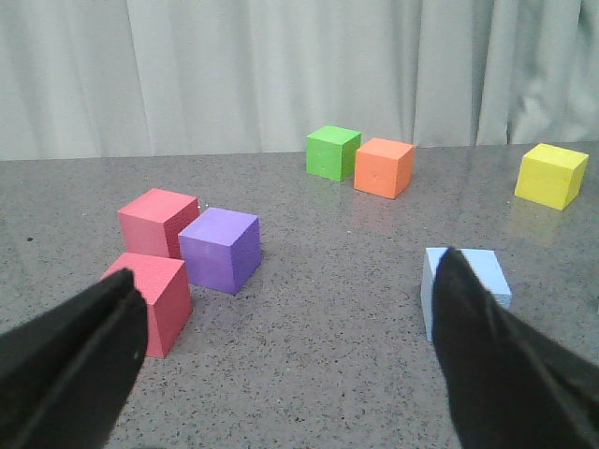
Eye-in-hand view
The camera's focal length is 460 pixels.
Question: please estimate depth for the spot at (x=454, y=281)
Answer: Close to 97 mm.

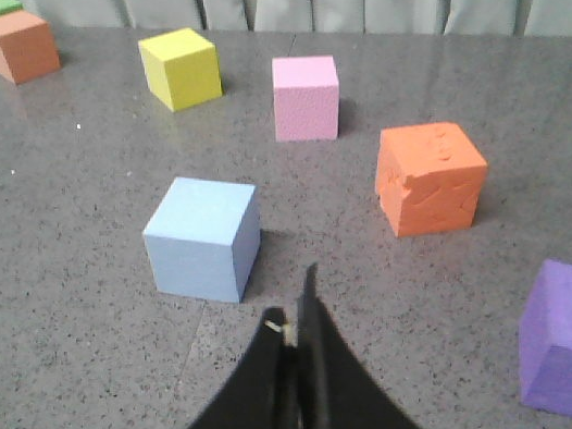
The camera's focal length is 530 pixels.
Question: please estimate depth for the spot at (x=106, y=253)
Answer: Close to 411 mm.

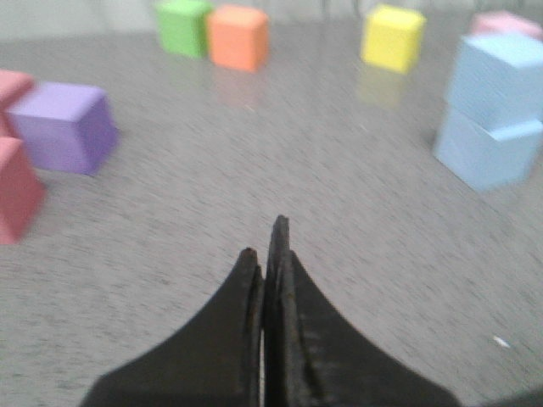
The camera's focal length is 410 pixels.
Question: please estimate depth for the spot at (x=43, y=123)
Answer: Close to 367 mm.

